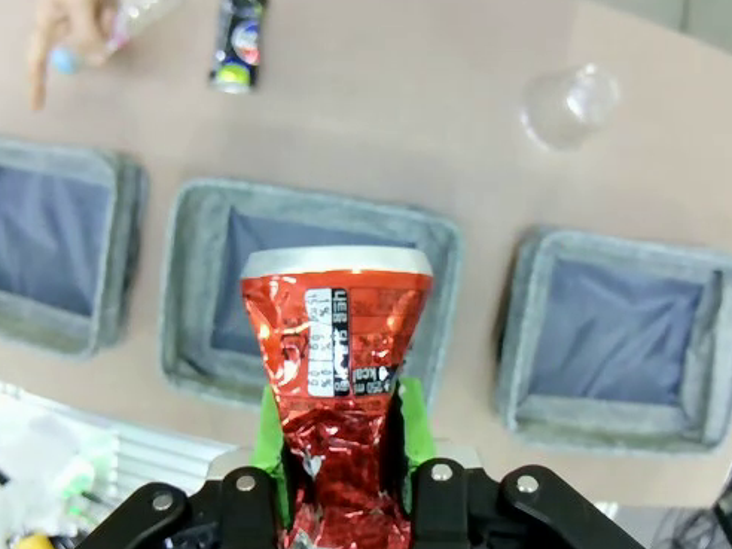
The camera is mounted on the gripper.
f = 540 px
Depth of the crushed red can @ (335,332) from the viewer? around 13.1 cm
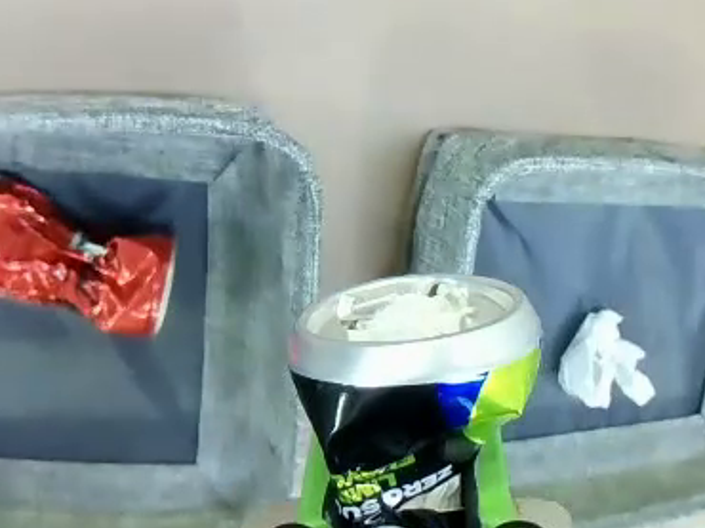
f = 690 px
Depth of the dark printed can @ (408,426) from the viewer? around 11.8 cm
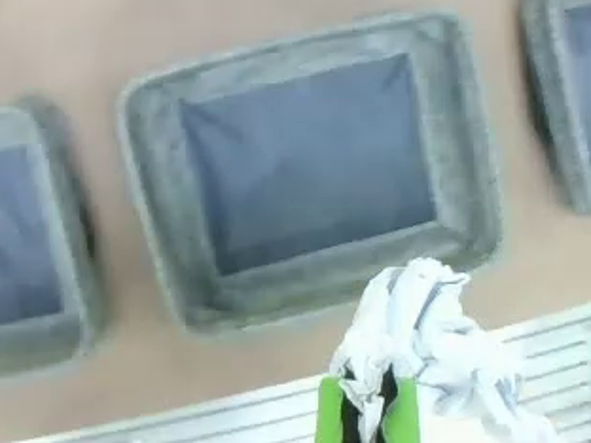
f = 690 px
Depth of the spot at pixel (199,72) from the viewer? around 56.9 cm
